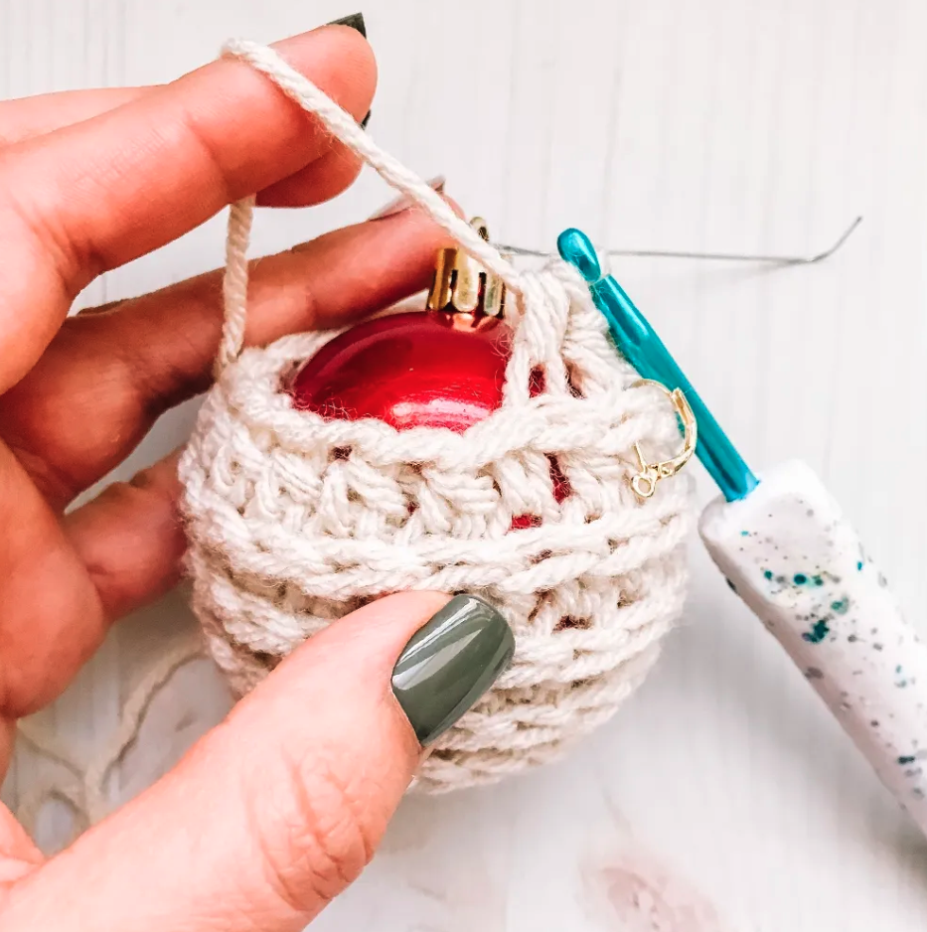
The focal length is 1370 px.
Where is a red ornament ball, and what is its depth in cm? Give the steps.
Position in the image: (407, 373)
Opposite edges: (292, 383), (507, 363)
Span in the image = √((507 - 292)² + (383 - 363)²) = 216 px
Real span ≈ 2.5 cm
Depth = focal length × real span / span in the image = 1370 × 2.5 / 216 = 15.9 cm
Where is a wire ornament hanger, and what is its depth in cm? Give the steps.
Position in the image: (702, 254)
Opposite edges: (500, 251), (840, 248)
Span in the image = √((840 - 500)² + (251 - 248)²) = 340 px
Real span ≈ 5.2 cm
Depth = focal length × real span / span in the image = 1370 × 5.2 / 340 = 21.0 cm
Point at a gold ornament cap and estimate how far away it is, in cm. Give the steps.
Position in the image: (466, 283)
Opposite edges: (470, 221), (477, 323)
Span in the image = √((477 - 470)² + (323 - 221)²) = 102 px
Real span ≈ 1.3 cm
Depth = focal length × real span / span in the image = 1370 × 1.3 / 102 = 17.5 cm
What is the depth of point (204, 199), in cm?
17.3
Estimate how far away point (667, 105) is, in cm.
20.8
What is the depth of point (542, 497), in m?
0.155
